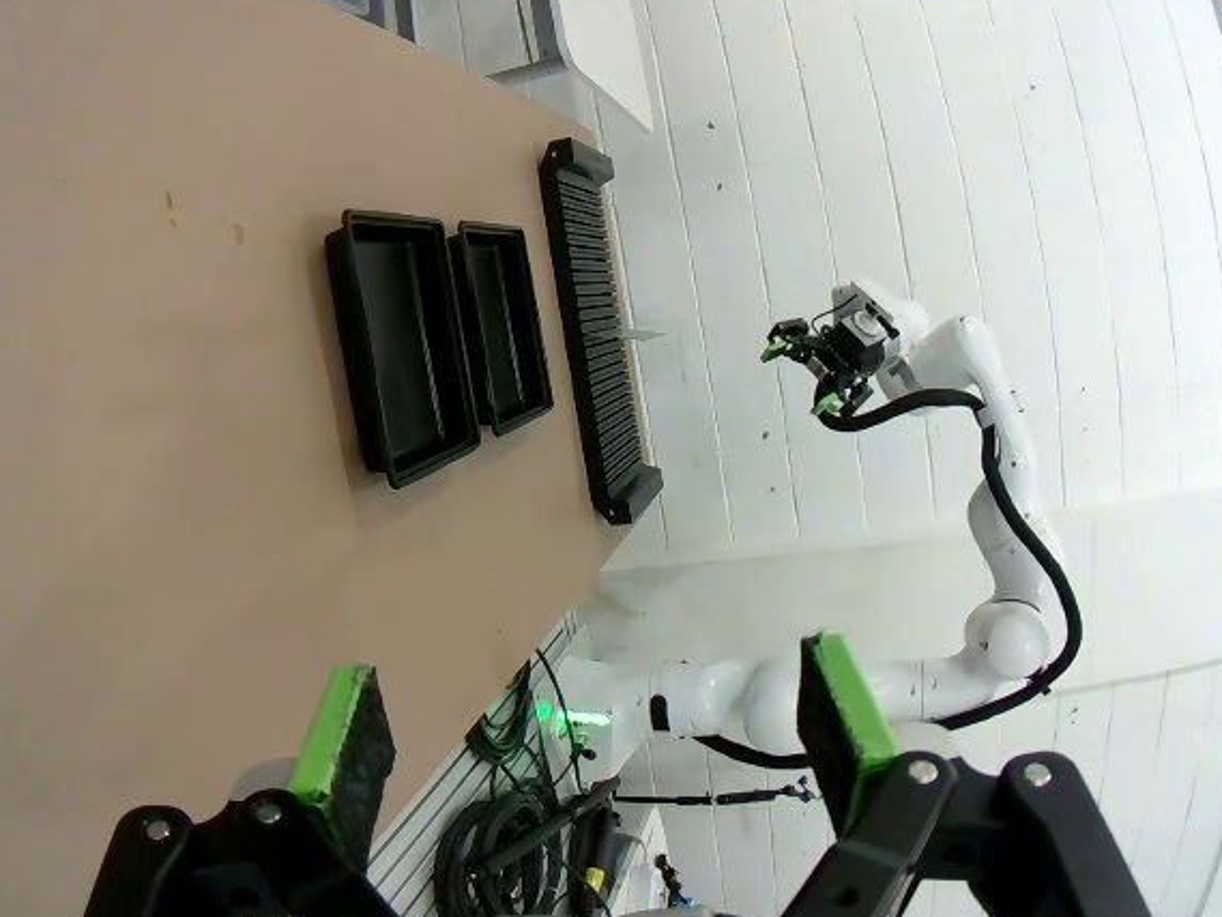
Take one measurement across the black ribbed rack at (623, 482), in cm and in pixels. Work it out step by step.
Actual size ~ 47.7 cm
Edge pixels: (571, 140), (630, 522)
Size in the image = sqrt((630 - 571)**2 + (522 - 140)**2) = 387 px
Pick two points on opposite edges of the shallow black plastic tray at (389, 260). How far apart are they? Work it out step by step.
Actual size ~ 19.0 cm
Edge pixels: (379, 214), (425, 474)
Size in the image = sqrt((425 - 379)**2 + (474 - 214)**2) = 264 px
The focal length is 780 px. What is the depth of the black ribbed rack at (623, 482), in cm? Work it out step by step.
Distance from the camera = focal length * actual size / size in the image = 780 * 47.7 / 387 = 96.1 cm
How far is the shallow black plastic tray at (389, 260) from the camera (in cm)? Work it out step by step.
Distance from the camera = focal length * actual size / size in the image = 780 * 19.0 / 264 = 56.1 cm
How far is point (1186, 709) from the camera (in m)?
1.84
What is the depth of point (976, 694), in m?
0.89
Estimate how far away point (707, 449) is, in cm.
216.0
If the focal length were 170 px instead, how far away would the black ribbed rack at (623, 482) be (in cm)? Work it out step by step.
Distance from the camera = focal length * actual size / size in the image = 170 * 47.7 / 387 = 21.0 cm
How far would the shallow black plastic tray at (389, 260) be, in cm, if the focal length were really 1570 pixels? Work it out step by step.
Distance from the camera = focal length * actual size / size in the image = 1570 * 19.0 / 264 = 113.0 cm
